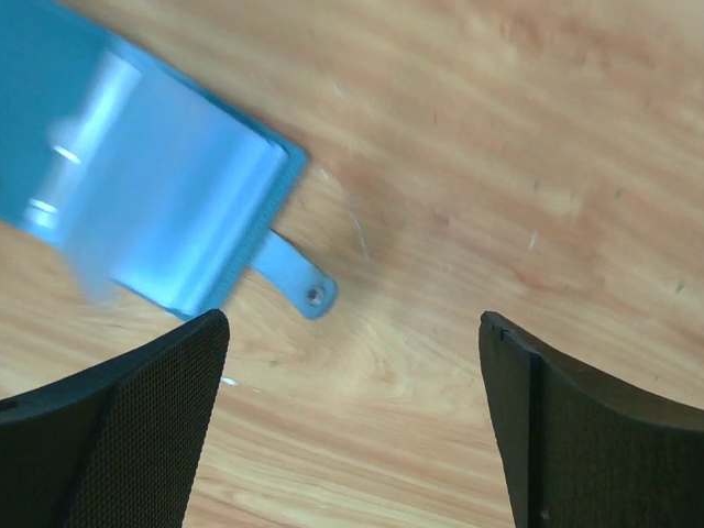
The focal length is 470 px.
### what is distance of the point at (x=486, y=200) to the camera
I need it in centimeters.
24.2

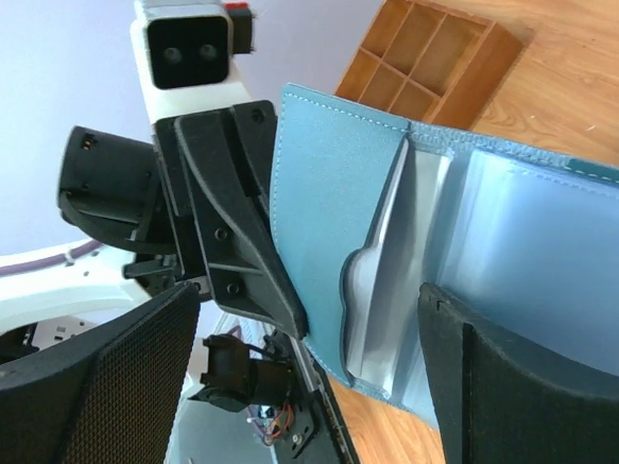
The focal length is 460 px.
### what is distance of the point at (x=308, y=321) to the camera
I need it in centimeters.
18.2

